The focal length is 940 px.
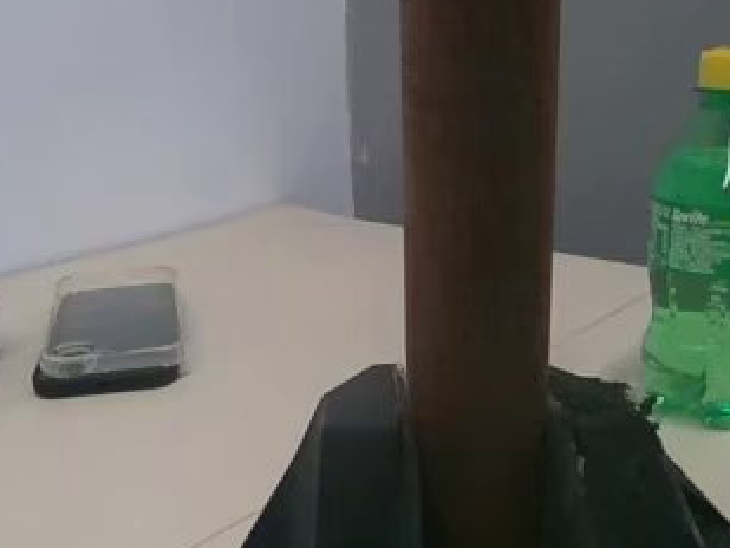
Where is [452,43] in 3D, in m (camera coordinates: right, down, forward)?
(0.007, -0.017, 0.071)

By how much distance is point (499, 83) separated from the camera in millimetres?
71

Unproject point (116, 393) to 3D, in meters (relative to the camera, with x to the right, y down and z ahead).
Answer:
(-0.129, 0.062, 0.487)

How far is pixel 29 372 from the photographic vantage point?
525 millimetres

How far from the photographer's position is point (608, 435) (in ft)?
0.240

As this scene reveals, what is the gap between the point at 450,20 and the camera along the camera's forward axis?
0.071m

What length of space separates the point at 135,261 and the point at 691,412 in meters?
0.479

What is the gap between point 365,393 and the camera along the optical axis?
85 mm

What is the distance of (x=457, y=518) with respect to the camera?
0.079 metres

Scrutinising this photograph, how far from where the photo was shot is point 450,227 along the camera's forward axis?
0.075m

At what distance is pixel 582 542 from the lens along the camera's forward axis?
0.215 ft

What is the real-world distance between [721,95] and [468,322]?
0.338 metres

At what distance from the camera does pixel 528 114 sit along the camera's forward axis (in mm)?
72

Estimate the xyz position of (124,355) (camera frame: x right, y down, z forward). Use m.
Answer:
(-0.131, 0.045, 0.511)

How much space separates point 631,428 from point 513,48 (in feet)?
0.102
